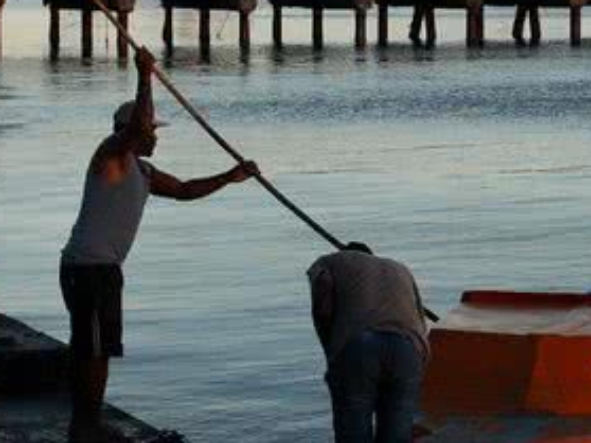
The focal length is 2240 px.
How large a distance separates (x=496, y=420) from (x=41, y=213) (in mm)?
22752

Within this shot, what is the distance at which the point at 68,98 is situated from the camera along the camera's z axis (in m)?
64.6

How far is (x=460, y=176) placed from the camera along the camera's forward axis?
39526mm

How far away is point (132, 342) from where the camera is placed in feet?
69.9

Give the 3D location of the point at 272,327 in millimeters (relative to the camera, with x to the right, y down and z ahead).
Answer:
(-224, 1031, 21960)

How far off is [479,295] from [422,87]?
55639 mm

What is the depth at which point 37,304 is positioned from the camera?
2396 cm

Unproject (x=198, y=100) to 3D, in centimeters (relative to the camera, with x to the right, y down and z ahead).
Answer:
(-277, -346, 6481)

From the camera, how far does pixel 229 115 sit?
58177 millimetres

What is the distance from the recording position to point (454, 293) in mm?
24047

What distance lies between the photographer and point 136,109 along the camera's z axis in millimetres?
11197

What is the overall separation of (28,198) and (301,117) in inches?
819

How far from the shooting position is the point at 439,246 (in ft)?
93.7

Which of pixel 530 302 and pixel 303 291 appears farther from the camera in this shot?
pixel 303 291

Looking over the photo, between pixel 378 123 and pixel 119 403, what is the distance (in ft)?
118

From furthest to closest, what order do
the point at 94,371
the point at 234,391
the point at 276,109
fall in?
the point at 276,109, the point at 234,391, the point at 94,371

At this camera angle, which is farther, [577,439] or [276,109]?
[276,109]

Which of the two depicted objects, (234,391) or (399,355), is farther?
(234,391)

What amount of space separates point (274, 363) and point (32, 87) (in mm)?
51119

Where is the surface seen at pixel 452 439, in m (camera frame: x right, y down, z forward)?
(0.80, 1.11, 11.42)

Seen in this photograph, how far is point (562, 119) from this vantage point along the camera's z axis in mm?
55078

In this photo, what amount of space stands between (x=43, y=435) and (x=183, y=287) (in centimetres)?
1269

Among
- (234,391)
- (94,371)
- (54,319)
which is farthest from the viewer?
(54,319)
